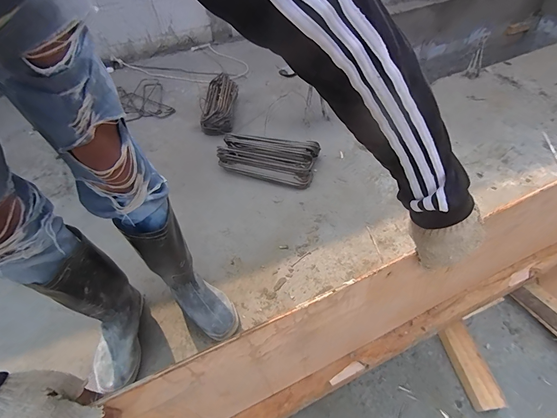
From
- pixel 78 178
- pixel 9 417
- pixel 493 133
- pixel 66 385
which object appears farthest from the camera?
pixel 493 133

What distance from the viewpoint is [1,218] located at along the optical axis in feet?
1.51

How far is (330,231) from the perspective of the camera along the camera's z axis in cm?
104.3

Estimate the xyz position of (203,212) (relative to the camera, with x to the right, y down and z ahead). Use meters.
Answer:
(-0.267, 0.013, 1.115)

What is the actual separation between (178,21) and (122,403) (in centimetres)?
240.2

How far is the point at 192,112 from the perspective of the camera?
1.76 meters

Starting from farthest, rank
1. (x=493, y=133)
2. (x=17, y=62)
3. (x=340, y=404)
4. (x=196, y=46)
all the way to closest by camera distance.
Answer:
(x=196, y=46), (x=493, y=133), (x=340, y=404), (x=17, y=62)

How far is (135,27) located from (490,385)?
2.57 meters

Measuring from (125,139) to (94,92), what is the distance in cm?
8.1

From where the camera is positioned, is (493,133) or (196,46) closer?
(493,133)

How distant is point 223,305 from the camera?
2.726 ft

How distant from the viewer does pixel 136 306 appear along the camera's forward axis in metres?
0.80

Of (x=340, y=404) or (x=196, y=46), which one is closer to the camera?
(x=340, y=404)

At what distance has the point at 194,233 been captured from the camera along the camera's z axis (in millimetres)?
1047

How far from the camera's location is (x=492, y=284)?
74.6 cm

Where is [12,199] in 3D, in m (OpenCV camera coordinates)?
(-0.398, -0.014, 0.472)

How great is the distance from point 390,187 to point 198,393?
3.195 feet

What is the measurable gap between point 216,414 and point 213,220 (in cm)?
63.2

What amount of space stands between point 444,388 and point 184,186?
1003 mm

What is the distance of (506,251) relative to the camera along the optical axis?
2.125 ft

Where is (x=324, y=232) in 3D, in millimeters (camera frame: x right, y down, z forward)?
(152, 79, 1041)

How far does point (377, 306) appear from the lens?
0.52 metres

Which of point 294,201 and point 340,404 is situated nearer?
point 340,404
